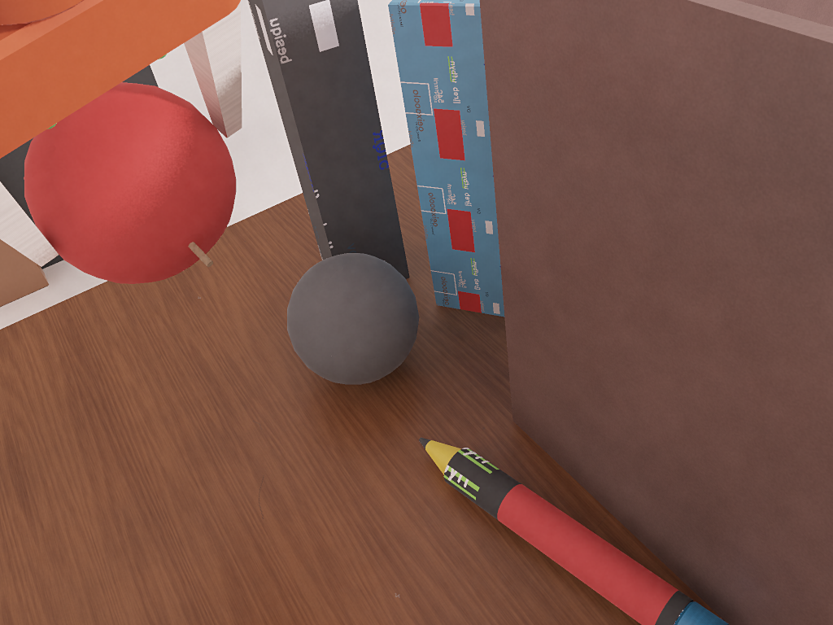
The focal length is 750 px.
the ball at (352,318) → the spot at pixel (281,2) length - 14.2 centimeters
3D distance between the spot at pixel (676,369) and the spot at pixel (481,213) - 16.2 centimeters
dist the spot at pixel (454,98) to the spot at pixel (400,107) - 162.2 centimeters
